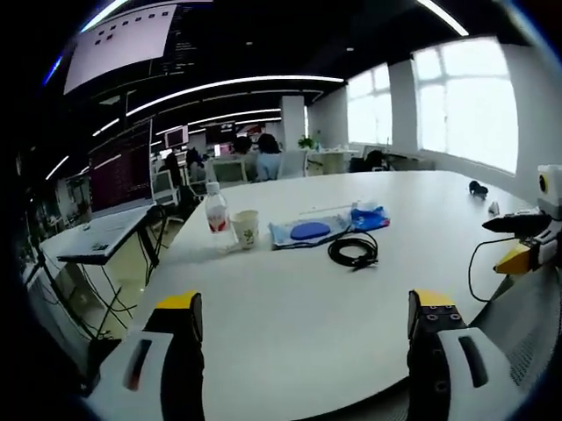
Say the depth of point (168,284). About 0.3 m.
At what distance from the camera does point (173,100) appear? It's about 3.4 m away.
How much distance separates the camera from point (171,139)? About 2.6 m.
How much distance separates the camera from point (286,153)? Looks like 2.1 m.
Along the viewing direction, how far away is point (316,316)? 0.3 m or so.
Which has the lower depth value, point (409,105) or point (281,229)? The closer one is point (281,229).
